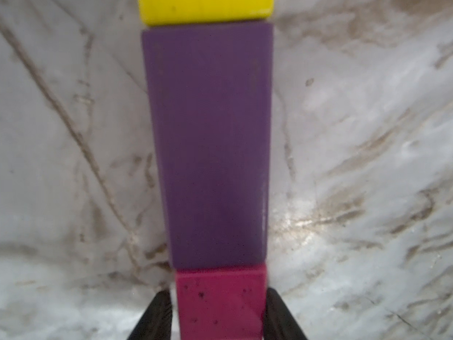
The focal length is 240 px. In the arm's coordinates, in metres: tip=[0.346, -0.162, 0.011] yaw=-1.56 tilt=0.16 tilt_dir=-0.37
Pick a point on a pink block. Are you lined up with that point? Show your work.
Pink block: pixel (220, 295)
Where the gripper would land: (217, 300)
Offset right in the picture ≈ 0.000 m
Offset up in the picture ≈ 0.017 m
Picture right, in the arm's axes = (cos(yaw), sin(yaw)) = (cos(-1.56), sin(-1.56)) = (0.011, -1.000)
Picture up, in the arm's axes = (-sin(yaw), cos(yaw)) = (1.000, 0.011)
Move = offset right × picture right + offset up × picture up = 0.000 × (0.011, -1.000) + 0.017 × (1.000, 0.011) = (0.017, 0.000) m
New position = tip + move = (0.346, -0.162) + (0.017, 0.000) = (0.363, -0.162) m
Length of the move = √(0.017² + 0.000²) = 0.017 m
Lined up (within 0.02 m)? 0.017 < 0.02, so yes
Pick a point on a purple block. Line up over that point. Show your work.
Purple block: pixel (212, 185)
Where the gripper would land: (217, 300)
Offset right in the picture ≈ -0.002 m
Offset up in the picture ≈ 0.052 m
Picture right, in the arm's axes = (cos(yaw), sin(yaw)) = (cos(-1.56), sin(-1.56)) = (0.011, -1.000)
Picture up, in the arm's axes = (-sin(yaw), cos(yaw)) = (1.000, 0.011)
Move = offset right × picture right + offset up × picture up = -0.002 × (0.011, -1.000) + 0.052 × (1.000, 0.011) = (0.052, 0.003) m
New position = tip + move = (0.346, -0.162) + (0.052, 0.003) = (0.398, -0.159) m
Length of the move = √(0.052² + 0.003²) = 0.052 m
Lined up already (within 0.02 m)? 0.052 ≥ 0.02, so no
